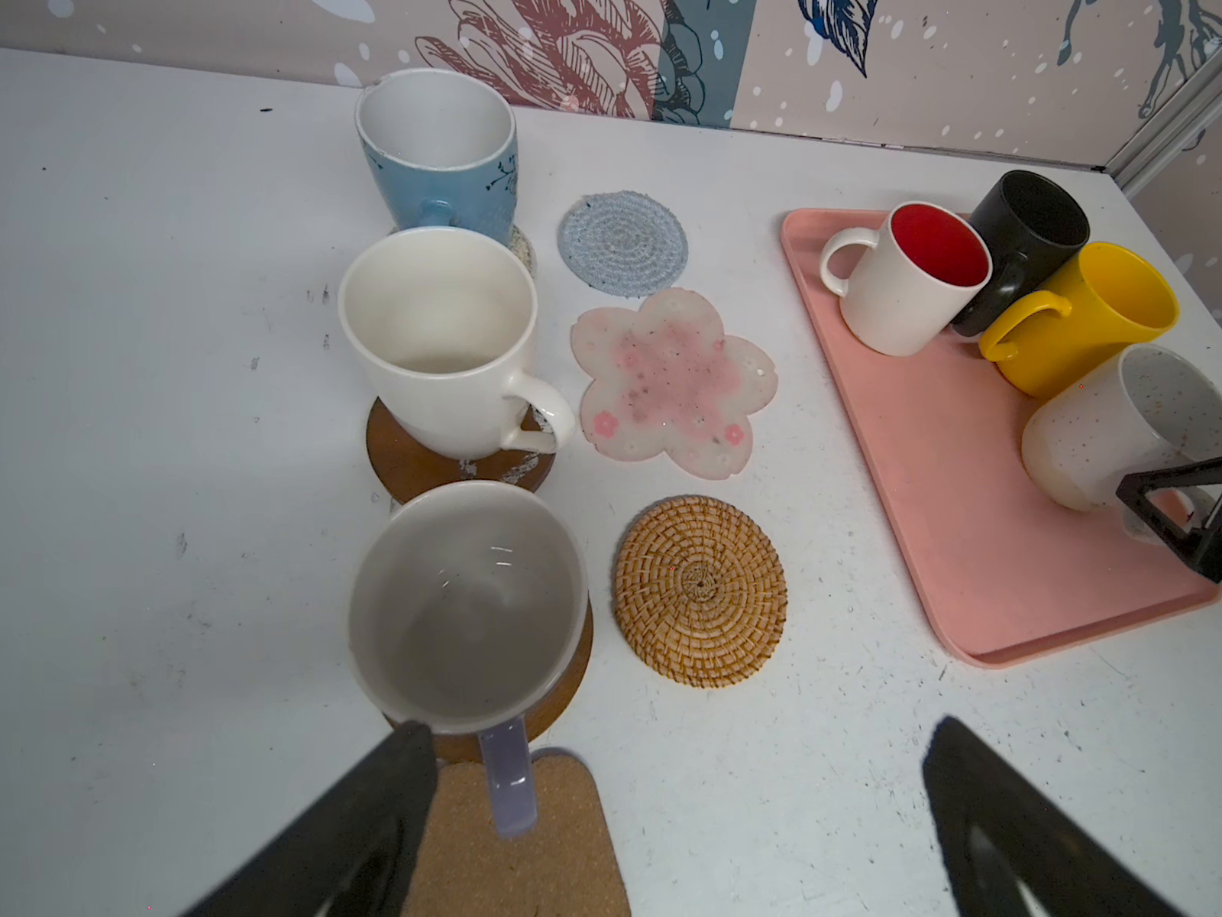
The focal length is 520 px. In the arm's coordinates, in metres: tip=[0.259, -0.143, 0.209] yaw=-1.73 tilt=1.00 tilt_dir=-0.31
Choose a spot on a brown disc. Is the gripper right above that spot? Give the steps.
Brown disc: pixel (697, 575)
Spot straight below the gripper: (586, 755)
Error right in the image ≈ 0.060 m
Error up in the image ≈ 0.089 m
Image right, in the arm's axes = (cos(yaw), sin(yaw)) = (cos(-1.73), sin(-1.73)) = (-0.159, -0.987)
Image up, in the arm's axes = (-sin(yaw), cos(yaw)) = (0.987, -0.159)
Move = error right × image right + error up × image up = 0.060 × (-0.159, -0.987) + 0.089 × (0.987, -0.159) = (0.078, -0.073) m
Target = tip + move = (0.259, -0.143) + (0.078, -0.073) = (0.337, -0.216) m
Length of the move = √(0.078² + (-0.073)²) = 0.107 m
Lined up (within 0.02 m)? 0.107 ≥ 0.02, so no
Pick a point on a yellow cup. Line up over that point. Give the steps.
Yellow cup: pixel (1074, 341)
Spot straight below the gripper: (586, 755)
Error right in the image ≈ 0.342 m
Error up in the image ≈ 0.250 m
Image right, in the arm's axes = (cos(yaw), sin(yaw)) = (cos(-1.73), sin(-1.73)) = (-0.159, -0.987)
Image up, in the arm's axes = (-sin(yaw), cos(yaw)) = (0.987, -0.159)
Move = error right × image right + error up × image up = 0.342 × (-0.159, -0.987) + 0.250 × (0.987, -0.159) = (0.192, -0.377) m
Target = tip + move = (0.259, -0.143) + (0.192, -0.377) = (0.451, -0.520) m
Length of the move = √(0.192² + (-0.377)²) = 0.423 m
Lined up before the move (within 0.02 m)? 0.423 ≥ 0.02, so no
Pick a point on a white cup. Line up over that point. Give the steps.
White cup: pixel (438, 294)
Spot straight below the gripper: (586, 755)
Error right in the image ≈ -0.097 m
Error up in the image ≈ 0.195 m
Image right, in the arm's axes = (cos(yaw), sin(yaw)) = (cos(-1.73), sin(-1.73)) = (-0.159, -0.987)
Image up, in the arm's axes = (-sin(yaw), cos(yaw)) = (0.987, -0.159)
Move = error right × image right + error up × image up = -0.097 × (-0.159, -0.987) + 0.195 × (0.987, -0.159) = (0.208, 0.065) m
Target = tip + move = (0.259, -0.143) + (0.208, 0.065) = (0.467, -0.078) m
Length of the move = √(0.208² + 0.065²) = 0.218 m
Lined up before the move (within 0.02 m)? 0.218 ≥ 0.02, so no
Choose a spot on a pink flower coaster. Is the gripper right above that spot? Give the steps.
Pink flower coaster: pixel (682, 377)
Spot straight below the gripper: (586, 755)
Error right in the image ≈ 0.052 m
Error up in the image ≈ 0.224 m
Image right, in the arm's axes = (cos(yaw), sin(yaw)) = (cos(-1.73), sin(-1.73)) = (-0.159, -0.987)
Image up, in the arm's axes = (-sin(yaw), cos(yaw)) = (0.987, -0.159)
Move = error right × image right + error up × image up = 0.052 × (-0.159, -0.987) + 0.224 × (0.987, -0.159) = (0.213, -0.087) m
Target = tip + move = (0.259, -0.143) + (0.213, -0.087) = (0.472, -0.230) m
Length of the move = √(0.213² + (-0.087)²) = 0.230 m
Lined up (within 0.02 m)? 0.230 ≥ 0.02, so no
